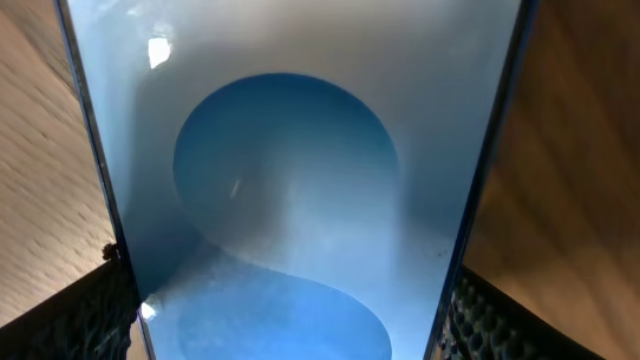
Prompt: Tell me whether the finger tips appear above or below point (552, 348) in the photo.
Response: above

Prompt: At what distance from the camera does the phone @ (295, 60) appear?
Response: about 6.3 cm

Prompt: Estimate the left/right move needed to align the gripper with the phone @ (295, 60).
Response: right: 0.2 cm

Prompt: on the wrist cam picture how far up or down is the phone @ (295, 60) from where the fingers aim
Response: up: 5.7 cm

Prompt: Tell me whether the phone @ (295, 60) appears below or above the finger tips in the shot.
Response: above

